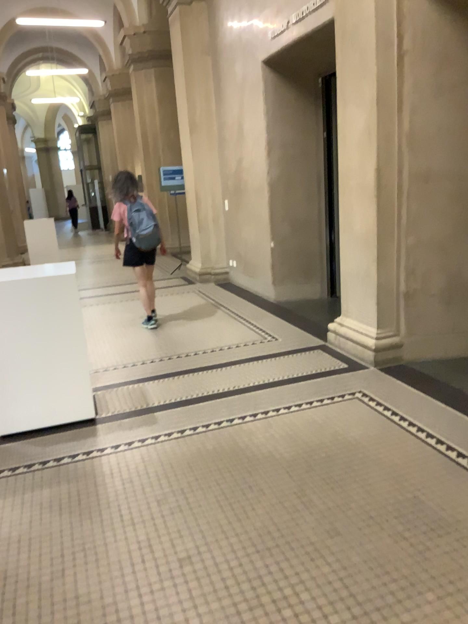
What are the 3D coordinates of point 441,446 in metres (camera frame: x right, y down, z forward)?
(1.12, 0.76, 2.79)

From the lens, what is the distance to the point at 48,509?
2.46 metres

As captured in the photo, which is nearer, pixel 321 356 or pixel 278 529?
pixel 278 529

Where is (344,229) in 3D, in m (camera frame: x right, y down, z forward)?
(0.93, -0.64, 4.36)

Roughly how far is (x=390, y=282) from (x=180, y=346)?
77.0 inches

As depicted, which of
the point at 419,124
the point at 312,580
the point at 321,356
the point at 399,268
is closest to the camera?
the point at 312,580

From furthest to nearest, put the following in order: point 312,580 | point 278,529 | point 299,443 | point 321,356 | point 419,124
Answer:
point 321,356 > point 419,124 > point 299,443 > point 278,529 > point 312,580

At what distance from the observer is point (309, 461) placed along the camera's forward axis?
108 inches

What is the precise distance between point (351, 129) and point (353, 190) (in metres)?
0.46

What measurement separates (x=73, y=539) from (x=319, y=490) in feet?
3.72

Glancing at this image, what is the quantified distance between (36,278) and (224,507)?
5.85ft

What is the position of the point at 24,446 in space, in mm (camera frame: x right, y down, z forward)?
(-1245, 841, 3096)

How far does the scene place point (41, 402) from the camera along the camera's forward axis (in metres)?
3.31

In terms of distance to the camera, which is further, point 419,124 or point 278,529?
point 419,124

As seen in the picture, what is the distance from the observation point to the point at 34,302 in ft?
10.5

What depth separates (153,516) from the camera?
2.36 meters

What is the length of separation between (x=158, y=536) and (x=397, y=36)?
11.4 feet

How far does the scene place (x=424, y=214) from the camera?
388 centimetres

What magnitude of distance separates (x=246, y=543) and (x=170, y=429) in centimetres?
117

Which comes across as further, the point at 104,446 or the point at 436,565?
the point at 104,446

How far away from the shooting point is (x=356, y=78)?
382cm

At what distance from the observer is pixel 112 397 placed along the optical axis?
12.2 ft

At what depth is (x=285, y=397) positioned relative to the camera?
3.55 m
